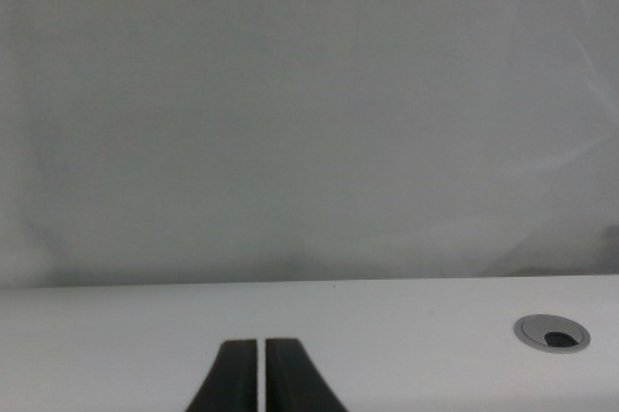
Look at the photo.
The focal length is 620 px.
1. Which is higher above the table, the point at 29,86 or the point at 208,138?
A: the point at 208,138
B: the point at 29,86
B
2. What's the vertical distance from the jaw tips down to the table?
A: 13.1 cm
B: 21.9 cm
B
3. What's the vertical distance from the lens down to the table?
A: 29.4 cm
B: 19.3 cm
A
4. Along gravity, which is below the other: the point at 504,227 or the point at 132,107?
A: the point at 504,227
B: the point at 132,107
A
